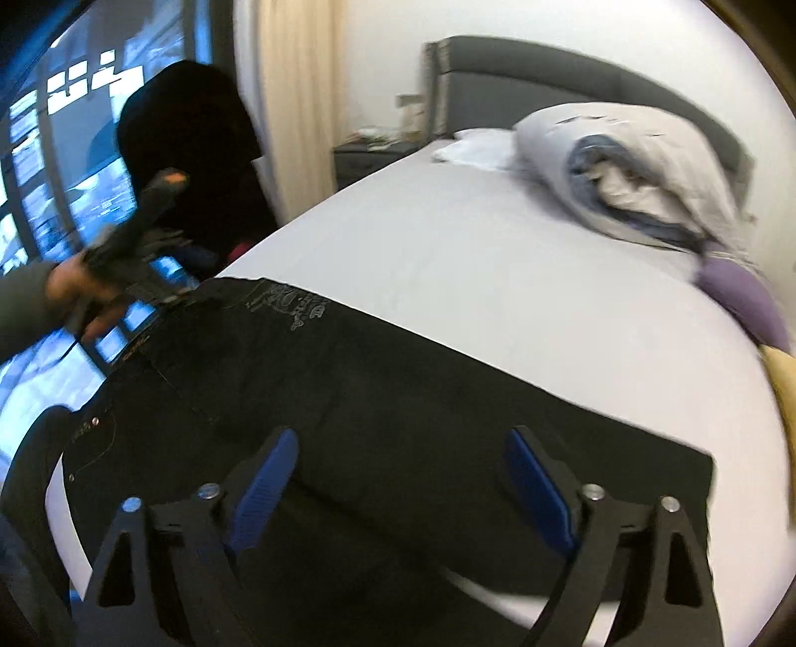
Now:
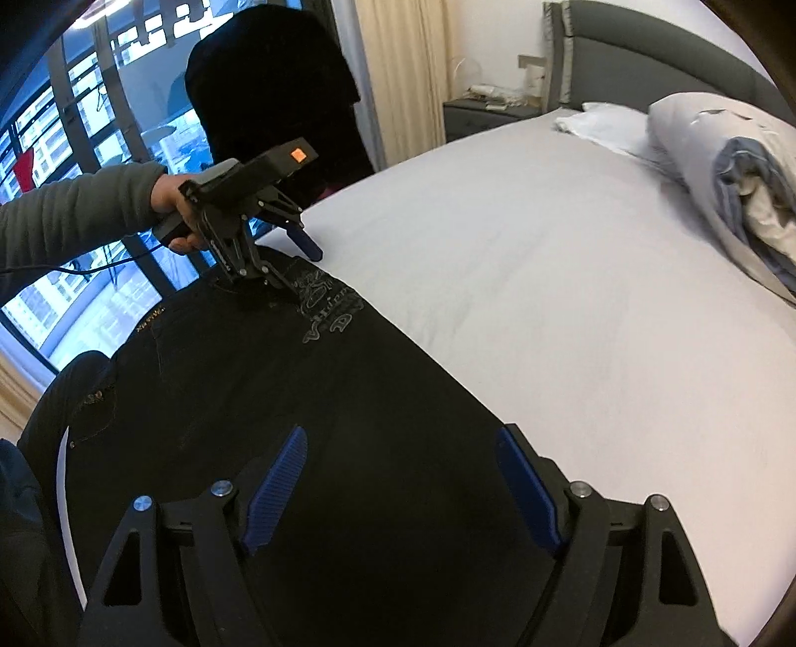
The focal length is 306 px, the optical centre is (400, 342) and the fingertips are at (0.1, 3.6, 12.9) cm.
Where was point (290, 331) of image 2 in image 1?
[276, 326]
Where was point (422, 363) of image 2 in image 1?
[398, 333]
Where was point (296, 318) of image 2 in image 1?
[277, 316]
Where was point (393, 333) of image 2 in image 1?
[363, 317]
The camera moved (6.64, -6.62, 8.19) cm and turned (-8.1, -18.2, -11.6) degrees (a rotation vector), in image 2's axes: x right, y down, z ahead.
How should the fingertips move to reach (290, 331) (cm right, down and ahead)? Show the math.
Same point in image 1: (276, 326)
Lens distortion: small
Without the rotation = (276, 326) rotated by (8.1, 18.2, 11.6) degrees = (387, 271)
Disparity in x = 387 - 290 = 97 px
Pixels from centre = 387 - 400 = -13 px
Depth = (focal length × move right - pixels from centre × move ahead) / disparity = (306 × 6.64 - (-13) × 8.19) / 97 = (2031.84 - (-106.47)) / 97 = 2138.31 / 97 = 22.0 cm
Right of the camera ≈ -8.4 cm
Down from the camera ≈ -0.8 cm
From the fingertips = (right, down, depth) - fingertips = (-8.4, -0.8, 22.0) - (0.1, 3.6, 12.9) = (-8.5, -4.4, 9.1) cm
Is that point where the fingertips would close? no
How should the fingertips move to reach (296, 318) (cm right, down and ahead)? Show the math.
Same point in image 1: (277, 316)
Lens distortion: small
Without the rotation = (277, 316) rotated by (8.1, 18.2, 11.6) degrees = (390, 261)
Disparity in x = 390 - 296 = 94 px
Pixels from centre = 390 - 400 = -10 px
Depth = (focal length × move right - pixels from centre × move ahead) / disparity = (306 × 6.64 - (-10) × 8.19) / 94 = (2031.84 - (-81.9)) / 94 = 2113.74 / 94 = 22.5 cm
Right of the camera ≈ -8.0 cm
Down from the camera ≈ -1.8 cm
From the fingertips = (right, down, depth) - fingertips = (-8.0, -1.8, 22.5) - (0.1, 3.6, 12.9) = (-8.1, -5.4, 9.6) cm
Is that point where the fingertips would close? no
